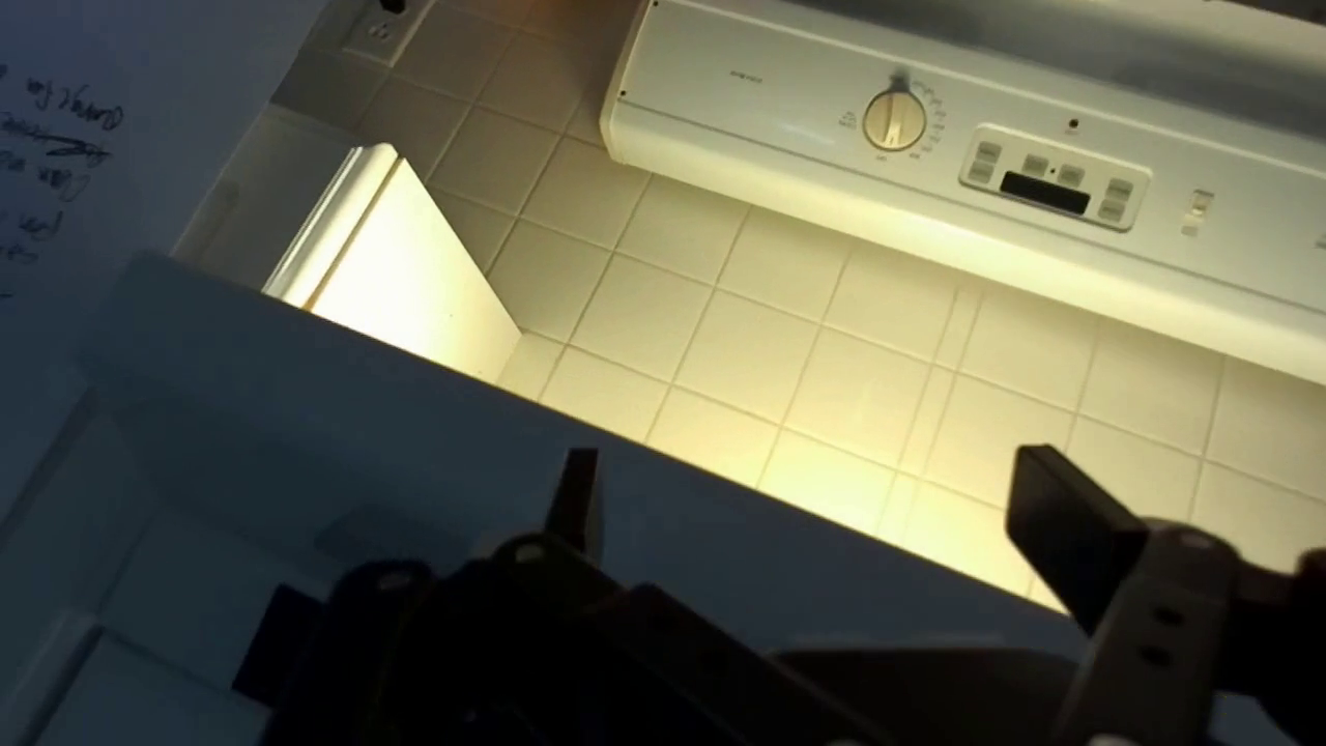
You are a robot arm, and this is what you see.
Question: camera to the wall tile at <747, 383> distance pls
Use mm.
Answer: 775 millimeters.

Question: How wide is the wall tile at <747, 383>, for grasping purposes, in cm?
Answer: 12 centimeters.

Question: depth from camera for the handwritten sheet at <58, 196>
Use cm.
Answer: 44 centimeters.

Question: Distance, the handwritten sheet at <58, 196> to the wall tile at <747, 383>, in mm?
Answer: 558 millimeters.

